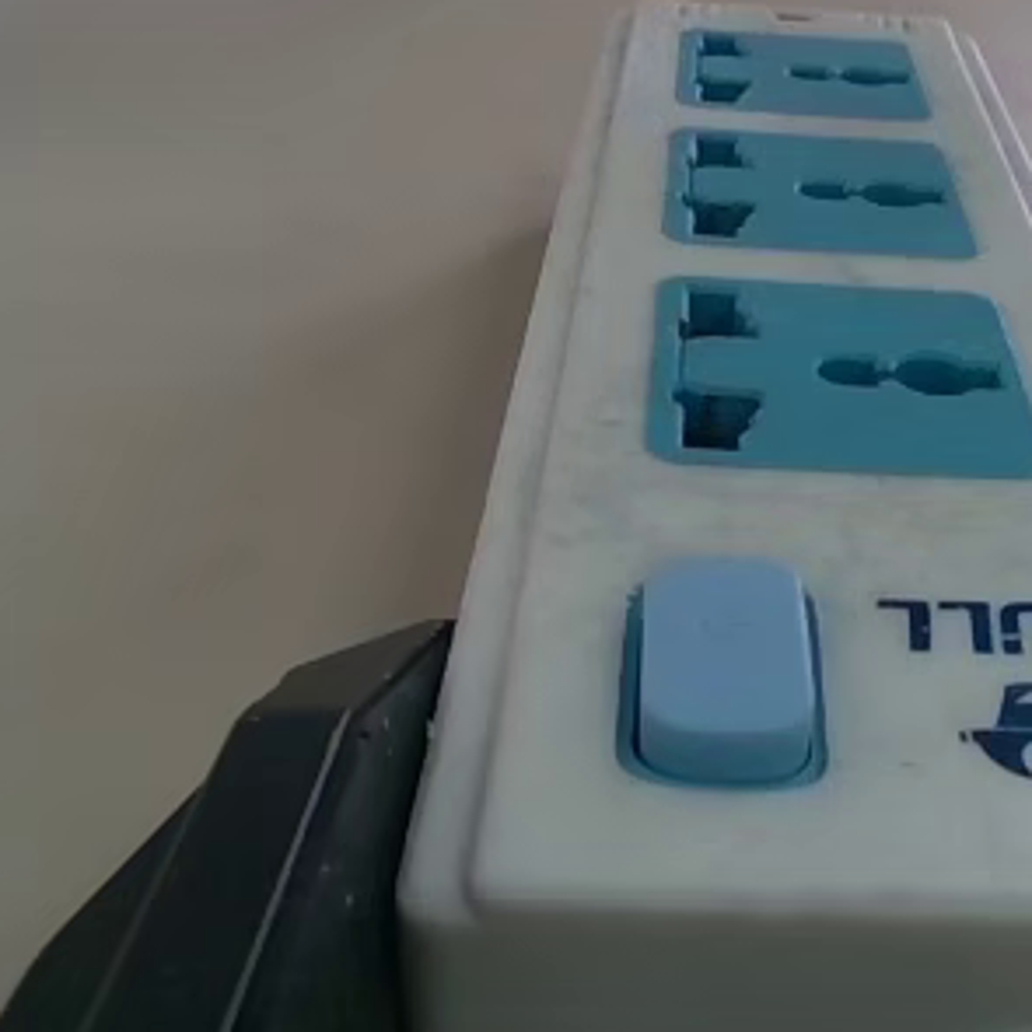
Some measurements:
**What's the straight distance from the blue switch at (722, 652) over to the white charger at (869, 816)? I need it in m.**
0.014

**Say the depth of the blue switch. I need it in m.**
0.088

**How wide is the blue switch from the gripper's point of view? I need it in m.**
0.012

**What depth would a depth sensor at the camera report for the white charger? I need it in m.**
0.082

